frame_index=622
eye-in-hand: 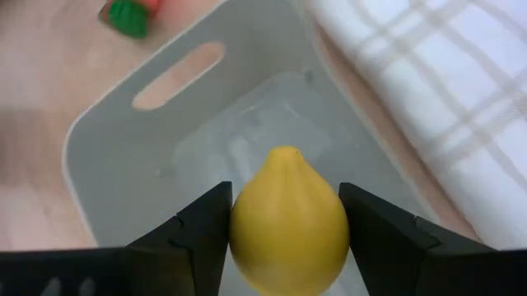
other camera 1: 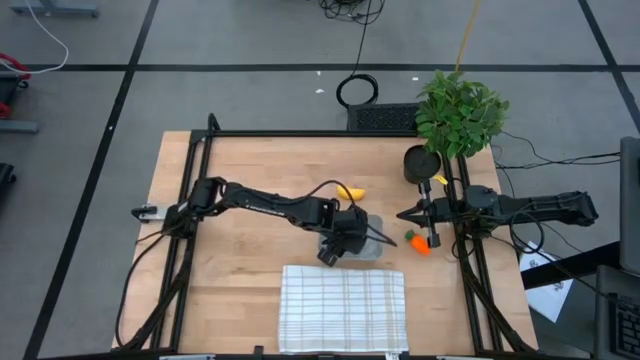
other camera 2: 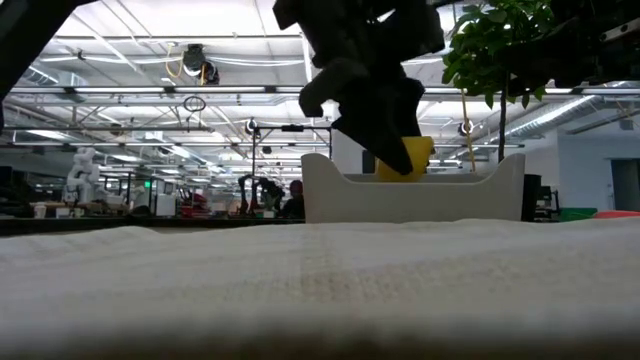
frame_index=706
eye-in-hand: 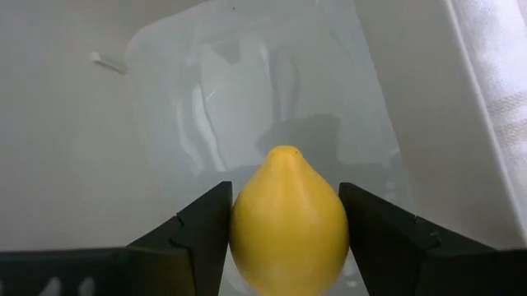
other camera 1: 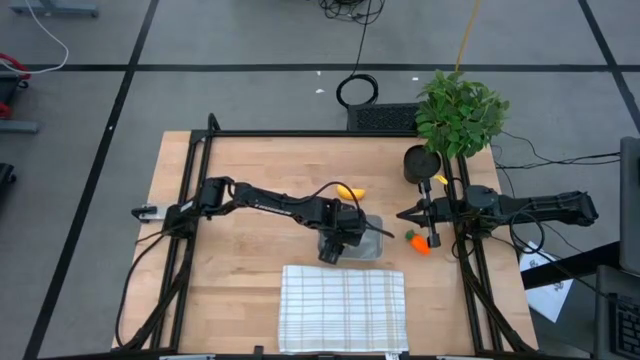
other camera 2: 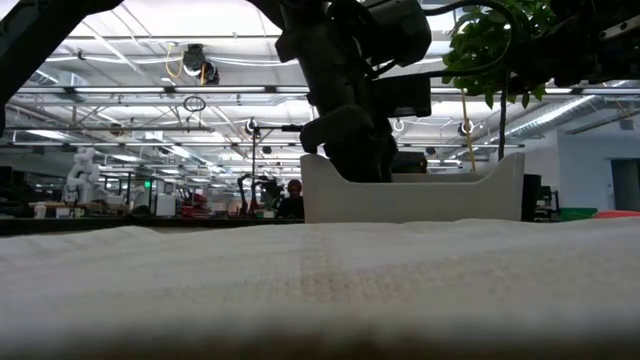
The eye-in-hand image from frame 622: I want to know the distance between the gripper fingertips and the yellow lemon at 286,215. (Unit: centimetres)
3.2 centimetres
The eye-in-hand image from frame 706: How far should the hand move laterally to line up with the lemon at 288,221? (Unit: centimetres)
left 0.3 centimetres
